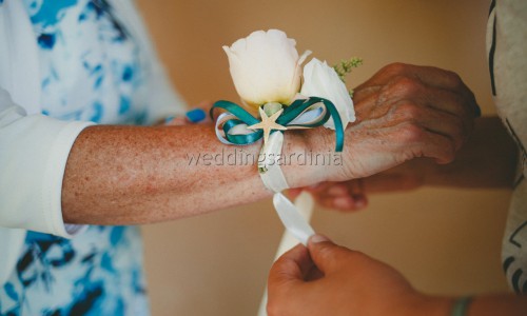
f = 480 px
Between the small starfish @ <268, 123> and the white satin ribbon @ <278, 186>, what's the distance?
6.2 cm.
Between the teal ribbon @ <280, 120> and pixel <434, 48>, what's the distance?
20.0 cm.
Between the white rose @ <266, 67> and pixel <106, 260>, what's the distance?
32.4 cm.
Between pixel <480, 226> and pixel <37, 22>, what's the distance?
47.2 cm.
